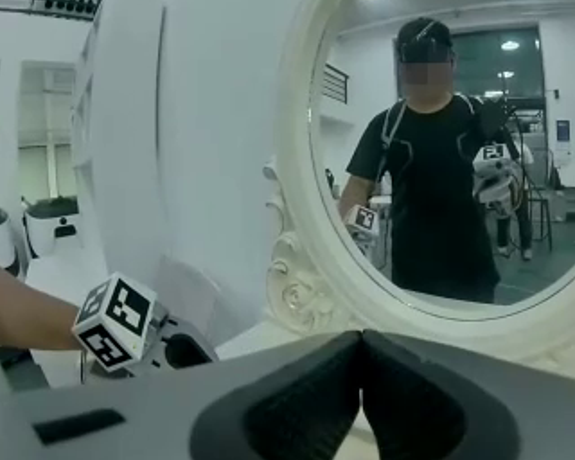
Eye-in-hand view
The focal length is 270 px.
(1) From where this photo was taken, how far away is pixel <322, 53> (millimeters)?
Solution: 382
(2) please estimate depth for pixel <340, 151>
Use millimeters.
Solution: 414
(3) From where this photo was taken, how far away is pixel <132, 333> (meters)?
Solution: 0.295
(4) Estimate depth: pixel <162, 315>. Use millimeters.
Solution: 366
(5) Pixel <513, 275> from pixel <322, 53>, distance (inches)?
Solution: 17.4
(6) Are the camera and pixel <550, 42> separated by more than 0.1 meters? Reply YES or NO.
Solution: YES
